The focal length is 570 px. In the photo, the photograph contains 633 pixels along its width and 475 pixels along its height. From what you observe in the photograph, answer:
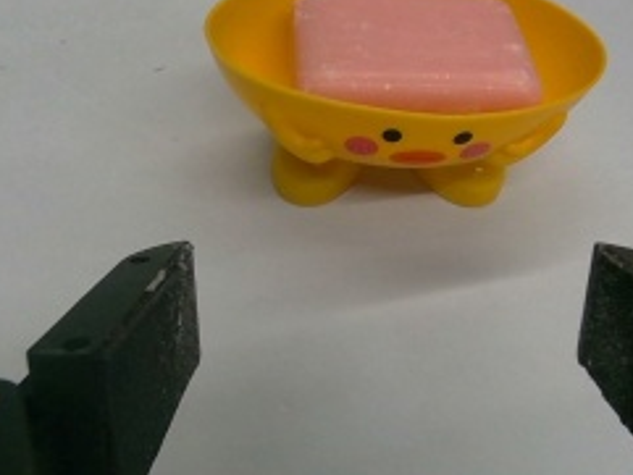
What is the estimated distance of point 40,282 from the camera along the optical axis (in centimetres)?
18.2

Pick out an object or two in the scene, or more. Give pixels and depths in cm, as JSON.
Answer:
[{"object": "yellow duck-faced soap dish", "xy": [411, 82], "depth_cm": 16.7}, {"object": "pink soap bar", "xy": [416, 48], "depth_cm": 17.4}]

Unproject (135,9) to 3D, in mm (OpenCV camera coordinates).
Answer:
(-82, -104, 261)

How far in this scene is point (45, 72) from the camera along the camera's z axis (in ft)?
0.77

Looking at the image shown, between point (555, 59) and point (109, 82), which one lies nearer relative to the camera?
point (555, 59)

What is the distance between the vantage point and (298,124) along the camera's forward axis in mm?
167

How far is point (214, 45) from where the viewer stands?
0.17 metres

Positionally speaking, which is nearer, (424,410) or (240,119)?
(424,410)

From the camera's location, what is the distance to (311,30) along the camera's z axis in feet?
0.58

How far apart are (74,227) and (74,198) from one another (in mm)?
12

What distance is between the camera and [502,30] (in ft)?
0.60

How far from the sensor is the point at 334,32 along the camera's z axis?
175mm

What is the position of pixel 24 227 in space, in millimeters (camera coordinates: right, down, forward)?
(-98, -3, 193)

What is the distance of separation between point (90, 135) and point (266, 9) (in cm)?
8.3

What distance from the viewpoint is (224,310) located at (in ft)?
0.60

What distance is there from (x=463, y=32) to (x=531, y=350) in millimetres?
105

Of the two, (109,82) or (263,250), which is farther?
(109,82)

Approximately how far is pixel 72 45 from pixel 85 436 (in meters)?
0.22
